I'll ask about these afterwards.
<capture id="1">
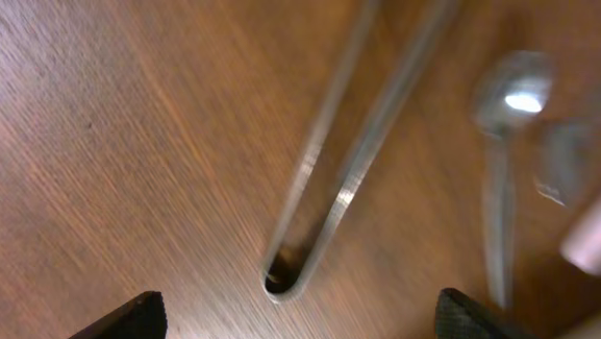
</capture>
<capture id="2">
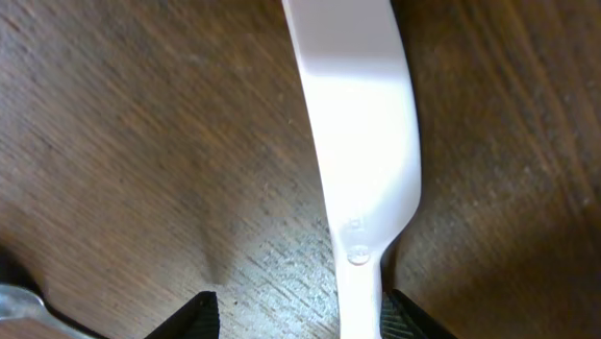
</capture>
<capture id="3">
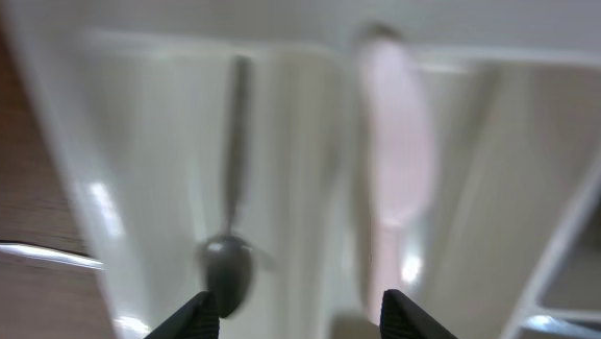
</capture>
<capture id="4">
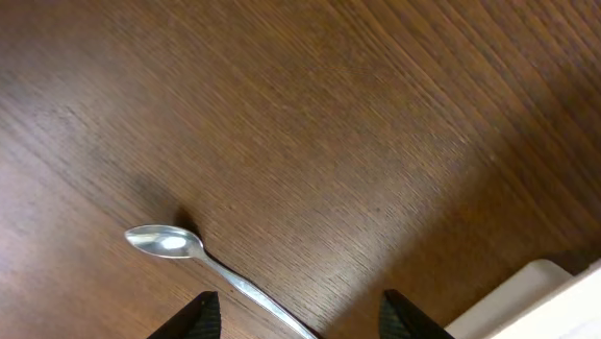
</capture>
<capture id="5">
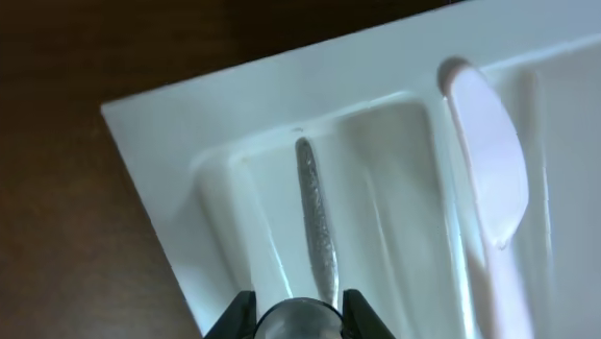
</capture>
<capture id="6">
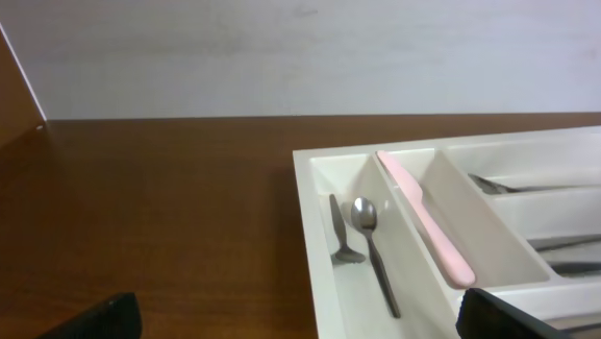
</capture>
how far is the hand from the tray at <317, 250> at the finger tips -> Roughly 7.4 in.
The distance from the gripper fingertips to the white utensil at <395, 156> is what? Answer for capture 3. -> Roughly 2.4 in.
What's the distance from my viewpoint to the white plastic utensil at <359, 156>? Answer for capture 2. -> Roughly 3.0 in.
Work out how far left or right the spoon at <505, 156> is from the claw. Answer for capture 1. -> 4.3 in right.
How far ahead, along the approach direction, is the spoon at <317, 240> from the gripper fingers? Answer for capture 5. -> Roughly 2.5 in.
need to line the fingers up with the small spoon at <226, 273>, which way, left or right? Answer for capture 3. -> Left.
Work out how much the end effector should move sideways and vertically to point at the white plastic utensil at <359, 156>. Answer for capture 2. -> 0.5 in right, then 1.8 in up.
